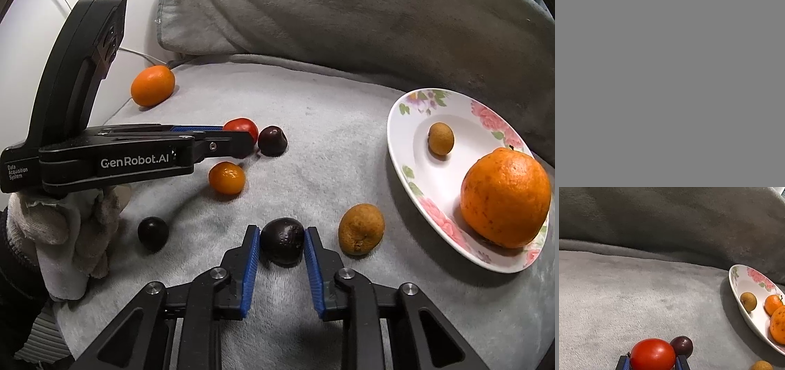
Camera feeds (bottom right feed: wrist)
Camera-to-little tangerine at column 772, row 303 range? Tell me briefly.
Somewhere near 9.8 inches.
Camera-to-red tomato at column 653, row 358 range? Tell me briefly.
Somewhere near 4.1 inches.
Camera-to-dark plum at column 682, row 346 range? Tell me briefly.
Somewhere near 5.0 inches.
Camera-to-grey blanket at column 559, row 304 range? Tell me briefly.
Somewhere near 5.1 inches.
